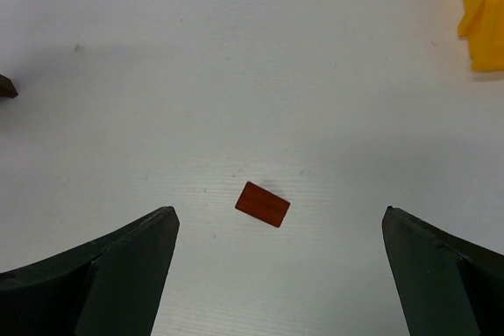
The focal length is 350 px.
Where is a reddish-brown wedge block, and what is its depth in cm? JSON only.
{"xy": [258, 203], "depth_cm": 34.3}
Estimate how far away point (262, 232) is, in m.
0.36
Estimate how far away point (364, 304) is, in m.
0.33
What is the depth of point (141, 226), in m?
0.12
